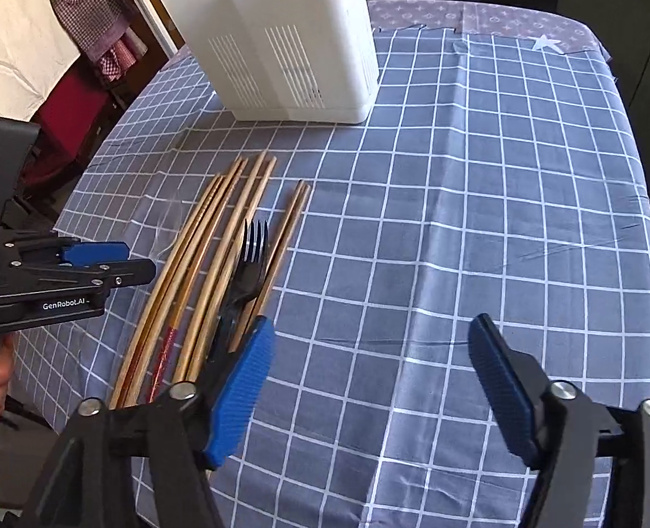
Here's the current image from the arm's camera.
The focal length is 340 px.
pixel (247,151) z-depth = 296 millimetres
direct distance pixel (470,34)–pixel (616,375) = 358 millimetres
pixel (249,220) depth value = 259 millimetres
